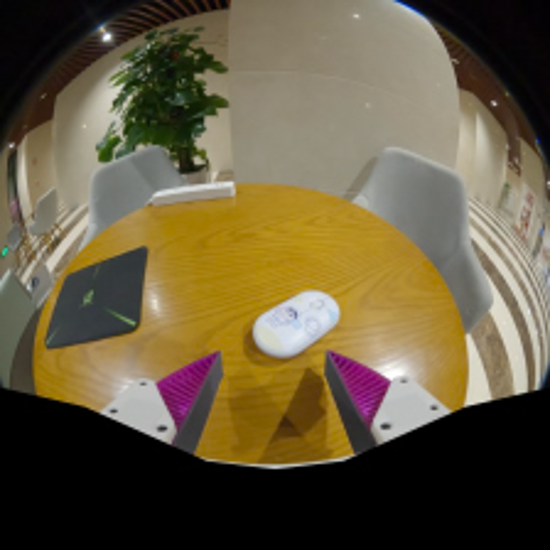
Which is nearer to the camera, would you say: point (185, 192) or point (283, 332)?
point (283, 332)

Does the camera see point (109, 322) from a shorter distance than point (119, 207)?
yep

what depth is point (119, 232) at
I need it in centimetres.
42.1

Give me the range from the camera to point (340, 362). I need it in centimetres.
13.6

